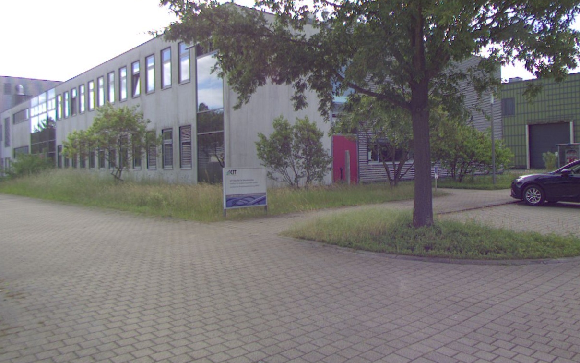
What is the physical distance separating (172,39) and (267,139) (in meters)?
13.9

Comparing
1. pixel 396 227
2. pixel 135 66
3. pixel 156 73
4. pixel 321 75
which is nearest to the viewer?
pixel 396 227

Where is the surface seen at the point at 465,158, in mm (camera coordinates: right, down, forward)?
(8177, -1027, 21762)

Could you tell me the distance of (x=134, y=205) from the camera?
15339mm

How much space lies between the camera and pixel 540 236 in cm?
764

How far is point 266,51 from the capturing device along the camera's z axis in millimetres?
8527

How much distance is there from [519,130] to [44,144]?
4979cm

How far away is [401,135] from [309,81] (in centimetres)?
264

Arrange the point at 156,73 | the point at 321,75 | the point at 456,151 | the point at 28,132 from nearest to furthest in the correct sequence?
1. the point at 321,75
2. the point at 456,151
3. the point at 156,73
4. the point at 28,132

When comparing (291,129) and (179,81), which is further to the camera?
(179,81)

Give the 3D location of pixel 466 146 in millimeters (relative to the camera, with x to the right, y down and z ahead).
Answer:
(8259, -1596, 21952)

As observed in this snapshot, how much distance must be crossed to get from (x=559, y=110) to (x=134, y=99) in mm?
45466

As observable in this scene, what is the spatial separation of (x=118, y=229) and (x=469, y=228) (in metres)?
7.21

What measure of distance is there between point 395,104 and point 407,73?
64 cm

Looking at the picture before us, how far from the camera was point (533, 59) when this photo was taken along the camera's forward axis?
7490 millimetres

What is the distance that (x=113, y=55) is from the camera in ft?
96.8

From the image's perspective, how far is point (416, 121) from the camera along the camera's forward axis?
847 centimetres

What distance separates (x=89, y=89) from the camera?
109 ft

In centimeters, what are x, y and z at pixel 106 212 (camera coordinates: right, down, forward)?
(-533, 86, 1418)

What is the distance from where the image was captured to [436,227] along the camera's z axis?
27.0 feet

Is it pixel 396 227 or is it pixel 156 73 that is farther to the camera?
pixel 156 73

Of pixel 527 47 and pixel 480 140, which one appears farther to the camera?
pixel 480 140

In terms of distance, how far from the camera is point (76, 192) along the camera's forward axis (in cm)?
2066
